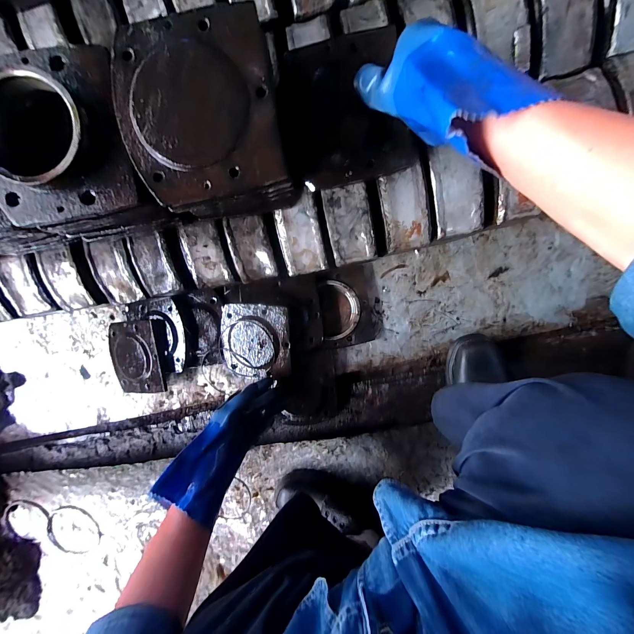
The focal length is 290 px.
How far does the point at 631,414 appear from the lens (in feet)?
0.505

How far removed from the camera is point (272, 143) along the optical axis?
0.907ft

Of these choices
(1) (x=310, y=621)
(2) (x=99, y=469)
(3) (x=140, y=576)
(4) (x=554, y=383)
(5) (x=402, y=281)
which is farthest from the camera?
(2) (x=99, y=469)

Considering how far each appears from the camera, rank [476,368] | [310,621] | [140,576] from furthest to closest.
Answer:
[476,368], [140,576], [310,621]

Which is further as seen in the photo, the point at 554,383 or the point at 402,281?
the point at 402,281

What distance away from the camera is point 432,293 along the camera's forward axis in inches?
22.32

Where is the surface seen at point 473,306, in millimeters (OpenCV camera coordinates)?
(303, -21, 557)

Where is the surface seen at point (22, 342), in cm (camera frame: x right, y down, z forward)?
(-71.9, 6.3, 70.4)

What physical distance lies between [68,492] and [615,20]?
52.17 inches

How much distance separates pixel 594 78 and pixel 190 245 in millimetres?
564

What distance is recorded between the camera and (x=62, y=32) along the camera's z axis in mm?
411

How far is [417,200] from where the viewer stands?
1.259ft

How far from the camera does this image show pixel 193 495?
1.316 feet

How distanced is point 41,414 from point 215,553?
0.560m

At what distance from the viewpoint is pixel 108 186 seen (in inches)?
11.47

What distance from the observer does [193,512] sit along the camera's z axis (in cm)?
39.3

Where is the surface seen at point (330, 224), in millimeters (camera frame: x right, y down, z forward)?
(19, -127, 396)

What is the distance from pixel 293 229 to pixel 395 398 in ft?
1.231

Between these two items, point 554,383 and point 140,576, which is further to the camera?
point 140,576

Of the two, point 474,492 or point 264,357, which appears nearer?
point 474,492

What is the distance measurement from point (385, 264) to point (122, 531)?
3.083ft

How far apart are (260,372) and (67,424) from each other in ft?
1.733

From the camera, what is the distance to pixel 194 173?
11.09 inches
